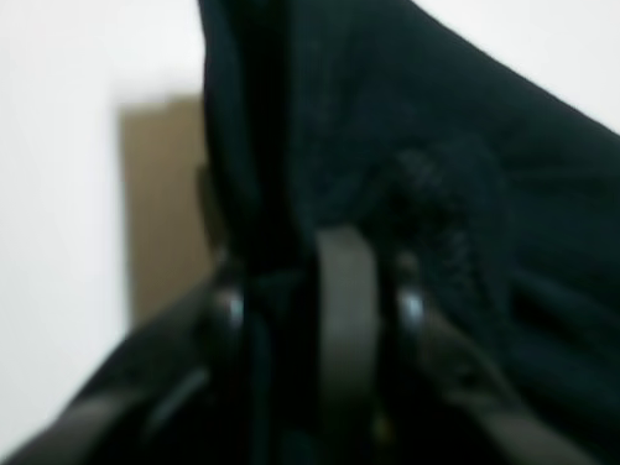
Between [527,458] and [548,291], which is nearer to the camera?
[527,458]

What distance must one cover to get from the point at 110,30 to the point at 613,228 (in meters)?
0.133

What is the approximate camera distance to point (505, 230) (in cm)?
15.7

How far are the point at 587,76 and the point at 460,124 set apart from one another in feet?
0.216

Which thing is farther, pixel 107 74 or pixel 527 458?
pixel 107 74

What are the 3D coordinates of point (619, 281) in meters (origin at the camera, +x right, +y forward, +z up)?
(0.073, 0.160, -0.012)

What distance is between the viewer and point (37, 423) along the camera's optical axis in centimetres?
13.3

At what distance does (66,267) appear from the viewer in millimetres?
148

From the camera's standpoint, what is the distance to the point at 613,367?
152mm

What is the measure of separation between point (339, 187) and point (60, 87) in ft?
0.241

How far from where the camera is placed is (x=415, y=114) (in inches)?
6.25

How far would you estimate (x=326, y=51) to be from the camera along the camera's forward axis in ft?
0.495

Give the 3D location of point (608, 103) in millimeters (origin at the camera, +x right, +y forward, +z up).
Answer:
(86, 202, 37)

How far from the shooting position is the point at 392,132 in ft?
0.513

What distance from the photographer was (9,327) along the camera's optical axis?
140mm

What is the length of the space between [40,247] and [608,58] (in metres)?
0.169

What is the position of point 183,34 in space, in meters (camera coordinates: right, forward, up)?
(-0.033, 0.180, 0.050)

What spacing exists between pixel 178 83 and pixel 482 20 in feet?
0.299

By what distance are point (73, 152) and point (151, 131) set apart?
0.019m

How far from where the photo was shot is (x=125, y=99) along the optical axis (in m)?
0.169
